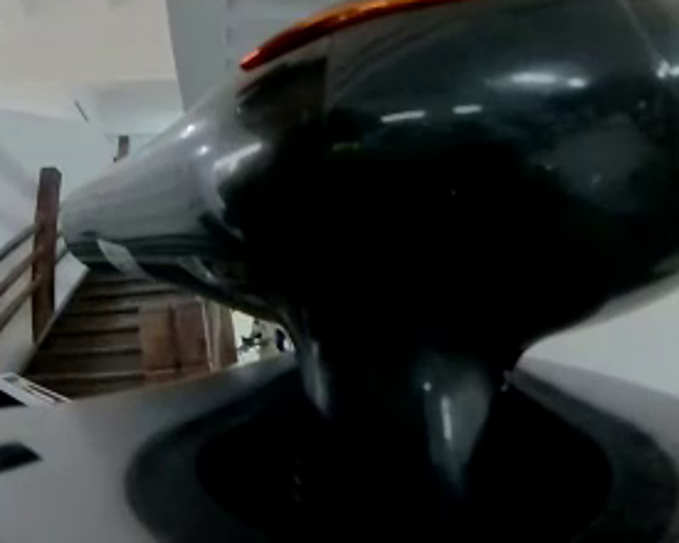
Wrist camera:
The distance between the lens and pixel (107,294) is 3.14 m.
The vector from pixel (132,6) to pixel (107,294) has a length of 3.62 m.
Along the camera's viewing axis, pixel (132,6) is 3.85 m out.
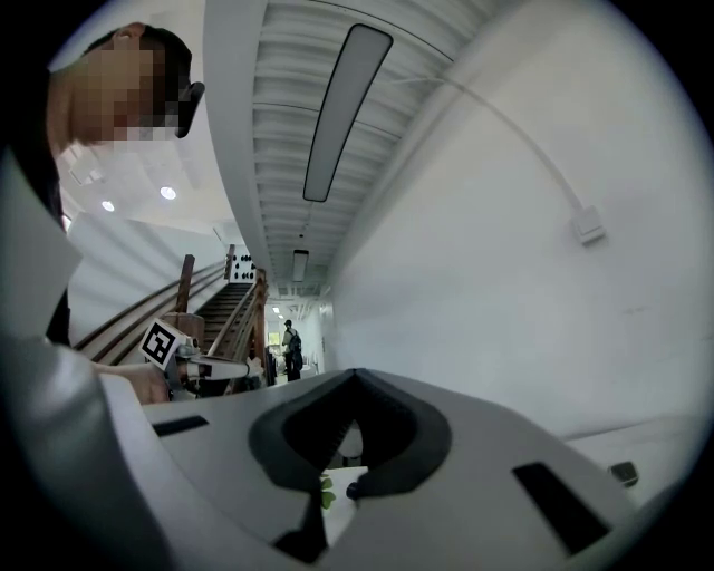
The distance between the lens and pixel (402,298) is 1.15 m.
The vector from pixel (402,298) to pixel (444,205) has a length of 0.65 m.
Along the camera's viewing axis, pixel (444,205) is 0.79 m out.
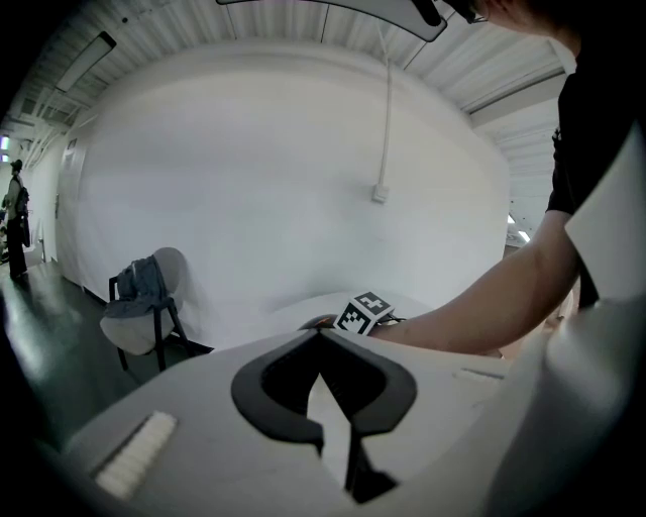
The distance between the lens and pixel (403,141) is 0.81 m.
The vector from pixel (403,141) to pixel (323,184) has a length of 0.66 m.
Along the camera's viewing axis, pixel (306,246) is 0.85 m out.
